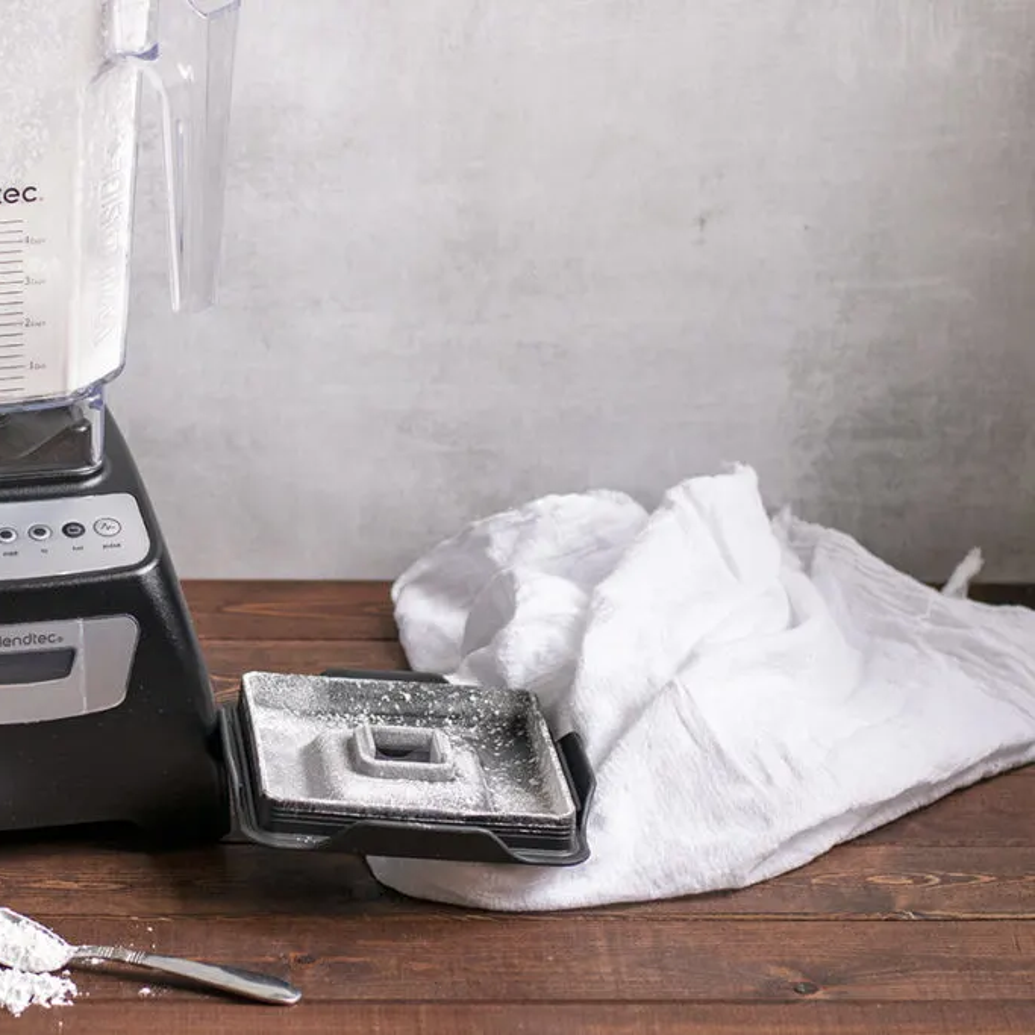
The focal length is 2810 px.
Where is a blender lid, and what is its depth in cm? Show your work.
Location: (402, 770)
Edges: (225, 746), (588, 794)
Apparent size = sqrt((588 - 225)^2 + (794 - 746)^2) = 366 px
True size ≈ 15.4 cm
Depth = focal length * true size / apparent size = 2810 * 15.4 / 366 = 118.2 cm
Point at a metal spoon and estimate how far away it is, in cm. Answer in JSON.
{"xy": [59, 952], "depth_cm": 110.4}
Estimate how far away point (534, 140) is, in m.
1.350
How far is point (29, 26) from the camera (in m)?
1.079
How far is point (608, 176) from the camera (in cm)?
136.1
